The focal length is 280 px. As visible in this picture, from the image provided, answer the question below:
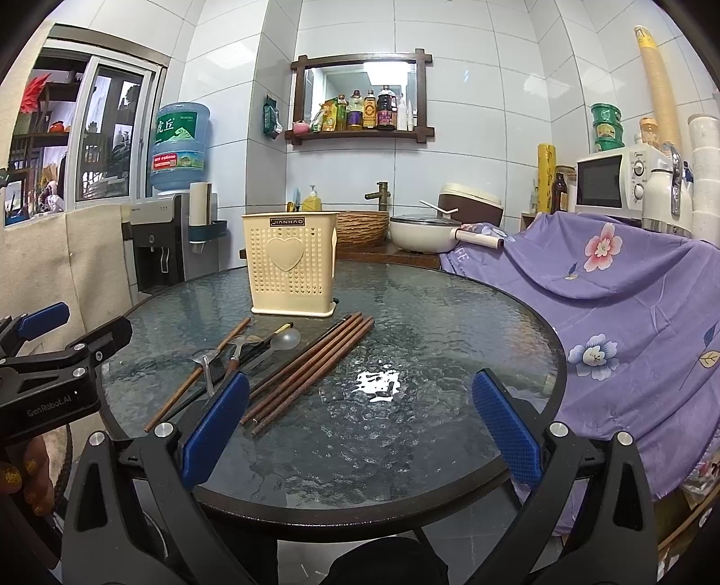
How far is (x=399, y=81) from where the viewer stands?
116.0 cm

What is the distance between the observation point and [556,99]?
35.89 inches

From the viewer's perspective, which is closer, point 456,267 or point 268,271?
point 268,271

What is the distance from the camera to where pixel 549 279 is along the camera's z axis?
0.699 m

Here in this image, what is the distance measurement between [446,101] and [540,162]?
57.0cm

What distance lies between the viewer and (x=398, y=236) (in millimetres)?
1006

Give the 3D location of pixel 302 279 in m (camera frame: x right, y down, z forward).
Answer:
(-0.084, -0.017, 0.406)

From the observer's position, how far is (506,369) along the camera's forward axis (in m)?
0.284

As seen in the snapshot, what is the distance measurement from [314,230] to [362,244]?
27.61 inches

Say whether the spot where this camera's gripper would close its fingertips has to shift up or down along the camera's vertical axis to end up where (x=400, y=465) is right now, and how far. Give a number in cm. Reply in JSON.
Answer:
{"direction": "down", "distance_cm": 8.8}

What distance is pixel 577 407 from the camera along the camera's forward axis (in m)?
0.451

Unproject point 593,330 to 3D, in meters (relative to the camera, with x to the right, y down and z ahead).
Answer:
(0.570, 0.097, 0.492)

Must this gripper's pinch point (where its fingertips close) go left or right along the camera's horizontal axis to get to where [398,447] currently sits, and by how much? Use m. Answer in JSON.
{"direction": "right", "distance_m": 0.029}

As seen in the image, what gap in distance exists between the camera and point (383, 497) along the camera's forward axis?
0.140m

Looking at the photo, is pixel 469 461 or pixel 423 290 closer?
pixel 469 461

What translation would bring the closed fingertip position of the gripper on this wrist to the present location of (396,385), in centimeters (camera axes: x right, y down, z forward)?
(3.6, 5.8, 13.5)

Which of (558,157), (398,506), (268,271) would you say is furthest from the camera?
(558,157)

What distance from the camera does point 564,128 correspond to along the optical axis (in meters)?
0.916

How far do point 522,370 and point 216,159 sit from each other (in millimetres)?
1318

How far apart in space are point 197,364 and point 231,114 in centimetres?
117.9

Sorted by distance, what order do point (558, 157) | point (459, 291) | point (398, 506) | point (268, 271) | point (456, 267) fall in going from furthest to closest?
point (558, 157) → point (456, 267) → point (459, 291) → point (268, 271) → point (398, 506)

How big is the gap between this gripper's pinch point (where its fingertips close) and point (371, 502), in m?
0.096

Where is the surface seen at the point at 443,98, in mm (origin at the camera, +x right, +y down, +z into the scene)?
(440, -1001, 1141)

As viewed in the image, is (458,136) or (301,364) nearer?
(301,364)

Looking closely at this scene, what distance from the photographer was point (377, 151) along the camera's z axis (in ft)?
4.229

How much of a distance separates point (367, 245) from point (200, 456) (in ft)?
3.477

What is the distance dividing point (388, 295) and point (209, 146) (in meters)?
1.113
